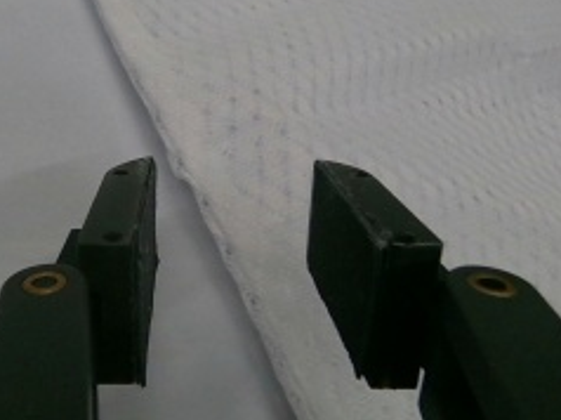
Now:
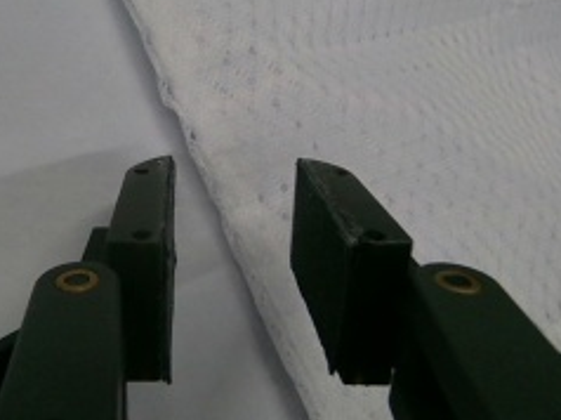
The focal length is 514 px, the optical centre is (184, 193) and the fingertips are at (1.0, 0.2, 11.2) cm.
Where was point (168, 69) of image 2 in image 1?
[177, 142]
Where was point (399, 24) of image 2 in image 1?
[404, 83]
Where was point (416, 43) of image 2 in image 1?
[422, 100]
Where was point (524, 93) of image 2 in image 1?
[544, 141]
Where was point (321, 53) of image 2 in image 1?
[325, 115]
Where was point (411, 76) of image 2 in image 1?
[418, 133]
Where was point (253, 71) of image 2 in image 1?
[259, 136]
